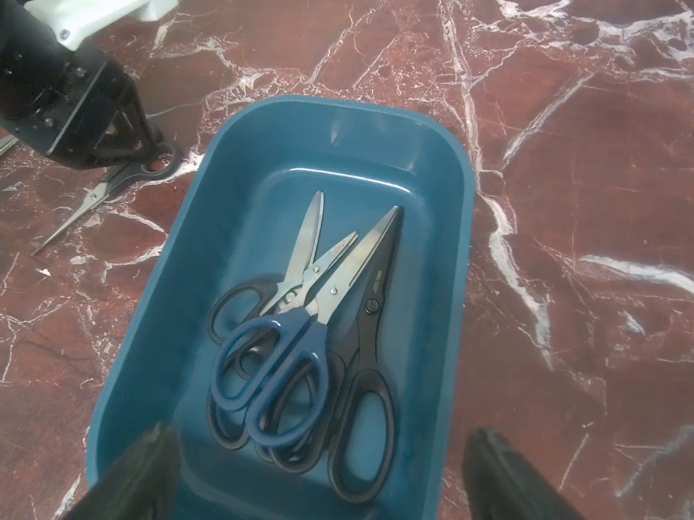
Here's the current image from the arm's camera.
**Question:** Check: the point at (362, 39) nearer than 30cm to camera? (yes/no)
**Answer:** No

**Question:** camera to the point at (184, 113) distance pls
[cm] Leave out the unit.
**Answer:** 33.8

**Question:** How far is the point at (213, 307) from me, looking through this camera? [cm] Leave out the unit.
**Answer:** 26.2

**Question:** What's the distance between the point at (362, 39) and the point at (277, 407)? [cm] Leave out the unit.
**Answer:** 30.8

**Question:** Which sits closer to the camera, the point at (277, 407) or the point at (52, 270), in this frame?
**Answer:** point at (277, 407)

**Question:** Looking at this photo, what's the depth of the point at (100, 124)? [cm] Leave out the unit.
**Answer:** 21.9

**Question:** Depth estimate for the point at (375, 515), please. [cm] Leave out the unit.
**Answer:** 22.6

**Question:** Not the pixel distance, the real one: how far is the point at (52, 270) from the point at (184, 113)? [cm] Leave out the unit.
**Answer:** 16.3

